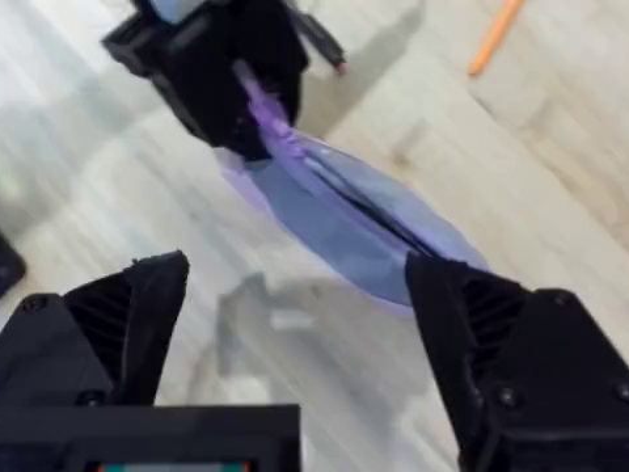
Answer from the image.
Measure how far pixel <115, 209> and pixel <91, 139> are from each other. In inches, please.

~2.6 inches

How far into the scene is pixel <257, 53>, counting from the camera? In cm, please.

~28.2 centimeters

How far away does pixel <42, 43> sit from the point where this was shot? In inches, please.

~16.2 inches

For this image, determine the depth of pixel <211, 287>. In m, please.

~0.402 meters

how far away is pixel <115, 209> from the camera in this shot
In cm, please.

~40.4 centimeters

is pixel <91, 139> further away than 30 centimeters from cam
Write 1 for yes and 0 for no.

1

